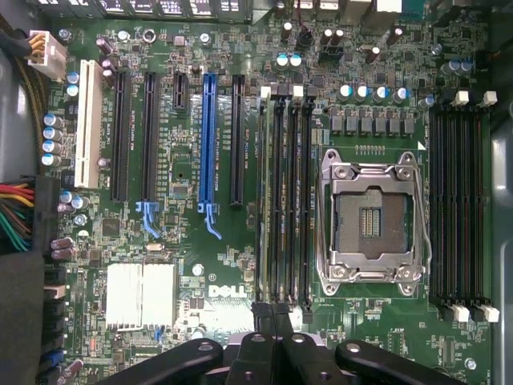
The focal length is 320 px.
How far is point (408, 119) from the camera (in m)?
0.224
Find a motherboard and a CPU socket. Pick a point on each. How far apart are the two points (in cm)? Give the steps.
Motherboard: at (285, 158), depth: about 22.5 cm
CPU socket: at (373, 244), depth: about 22.3 cm
Offset across the image: about 8.7 cm
Depth offset = 22.5 - 22.3 = 0.2 cm
Total distance = sqrt(offset across the image^2 + depth offset^2) = sqrt(8.7^2 + 0.2^2) = 8.7 cm
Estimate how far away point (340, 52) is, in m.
0.221
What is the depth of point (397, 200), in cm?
22.5
